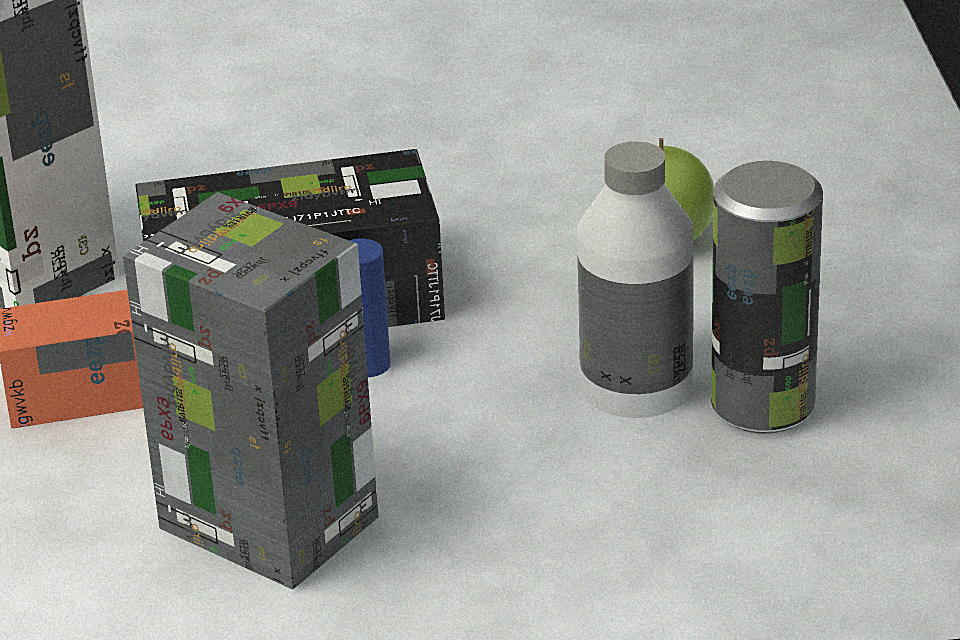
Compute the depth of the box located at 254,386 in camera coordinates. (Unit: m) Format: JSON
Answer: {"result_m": 1.23}
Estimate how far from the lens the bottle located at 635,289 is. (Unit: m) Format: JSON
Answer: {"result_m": 1.34}
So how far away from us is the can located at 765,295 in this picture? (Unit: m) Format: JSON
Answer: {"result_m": 1.32}
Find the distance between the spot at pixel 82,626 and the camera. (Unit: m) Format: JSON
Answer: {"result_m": 1.27}
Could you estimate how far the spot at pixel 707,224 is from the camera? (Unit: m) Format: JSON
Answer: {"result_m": 1.50}
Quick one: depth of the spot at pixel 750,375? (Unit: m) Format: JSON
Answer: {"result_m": 1.35}
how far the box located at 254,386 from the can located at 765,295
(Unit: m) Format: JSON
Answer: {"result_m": 0.26}
